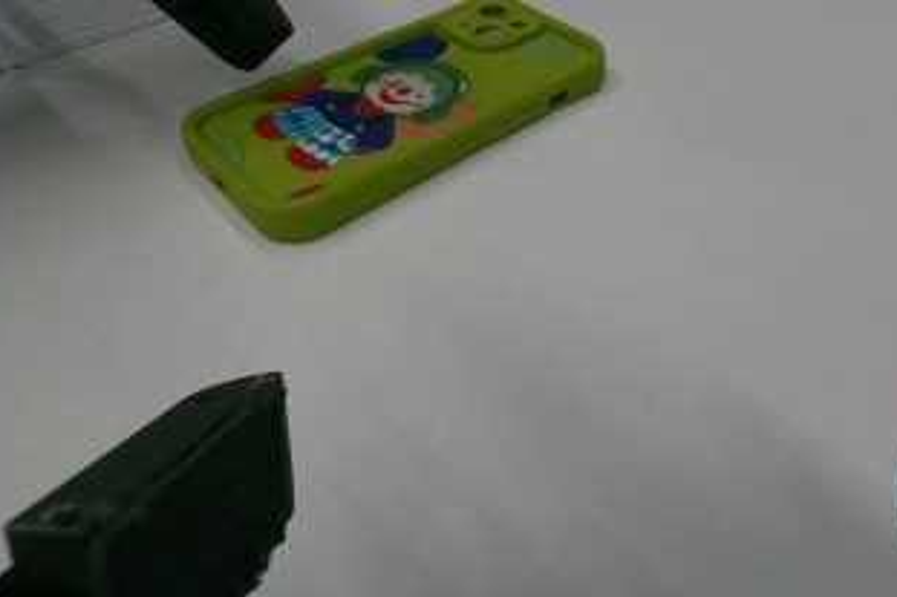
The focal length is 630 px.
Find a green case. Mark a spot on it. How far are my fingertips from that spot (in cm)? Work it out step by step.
Where the fingertips would meet: pixel (583, 382), depth: about 11.2 cm
Green case: pixel (324, 139), depth: about 21.3 cm
Forward = object depth - fingertip depth = 21.3 - 11.2 = 10.1 cm
Right of the fingertips: about -8.0 cm
Down from the fingertips: about -7.7 cm
Total distance = sqrt(forward^2 + right^2 + down^2) = sqrt(10.1^2 + (-8.0)^2 + (-7.7)^2) = 15.0 cm
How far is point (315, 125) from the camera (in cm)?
21.7
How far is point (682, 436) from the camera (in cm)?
15.5
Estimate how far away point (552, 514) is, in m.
0.143
